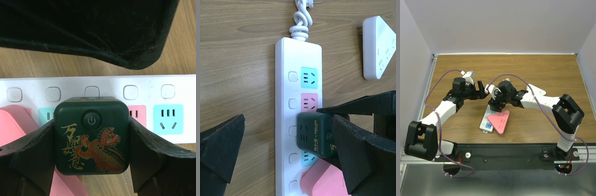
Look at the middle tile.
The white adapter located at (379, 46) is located 30 cm from the end effector's fingertips.
